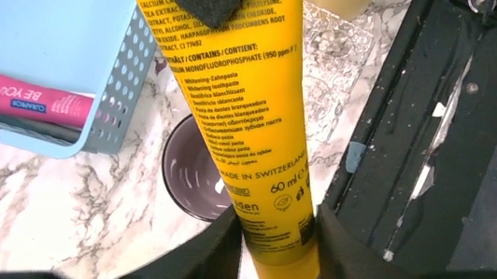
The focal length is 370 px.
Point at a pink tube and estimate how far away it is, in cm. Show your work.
Location: (20, 100)
Opposite edges: (35, 120), (43, 87)
Apparent size = √((43 − 35)² + (120 − 87)²) = 34 px
Actual size ≈ 3.1 cm
Distance = focal length × actual size ÷ apparent size = 370 × 3.1 ÷ 34 = 33.7 cm
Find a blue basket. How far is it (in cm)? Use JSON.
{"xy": [72, 31], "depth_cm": 37.0}
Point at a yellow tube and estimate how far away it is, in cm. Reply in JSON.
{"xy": [238, 72], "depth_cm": 9.4}
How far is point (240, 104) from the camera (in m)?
0.098
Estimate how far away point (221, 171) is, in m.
0.116
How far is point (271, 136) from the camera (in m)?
0.105
